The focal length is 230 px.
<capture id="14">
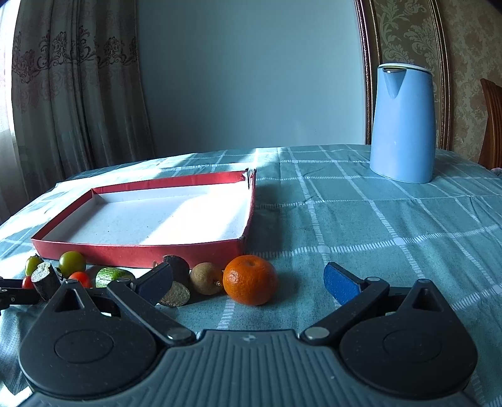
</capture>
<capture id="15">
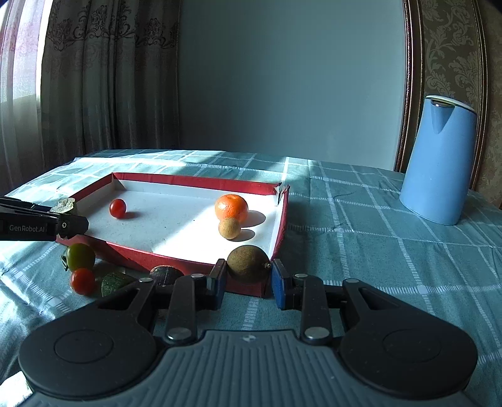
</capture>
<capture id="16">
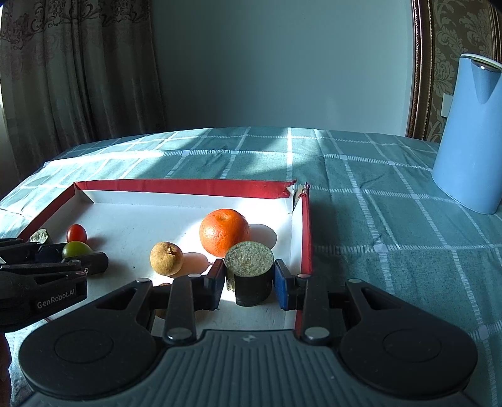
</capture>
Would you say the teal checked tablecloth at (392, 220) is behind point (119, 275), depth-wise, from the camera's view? Yes
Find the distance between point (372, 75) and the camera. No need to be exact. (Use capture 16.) Around 72cm.
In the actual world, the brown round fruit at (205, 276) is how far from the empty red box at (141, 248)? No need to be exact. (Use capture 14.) I get 8cm.
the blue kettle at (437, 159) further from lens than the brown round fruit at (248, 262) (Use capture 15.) Yes
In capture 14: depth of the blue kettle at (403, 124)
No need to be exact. Somewhere near 34cm.
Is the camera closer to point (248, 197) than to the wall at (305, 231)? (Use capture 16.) No
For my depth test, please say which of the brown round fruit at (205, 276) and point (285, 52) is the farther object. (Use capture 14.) My answer is point (285, 52).
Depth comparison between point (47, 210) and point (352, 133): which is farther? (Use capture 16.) Point (352, 133) is further.
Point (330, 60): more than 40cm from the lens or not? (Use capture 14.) Yes
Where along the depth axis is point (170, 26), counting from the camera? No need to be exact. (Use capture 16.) Around 89cm.
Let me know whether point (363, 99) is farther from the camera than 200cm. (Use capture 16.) No
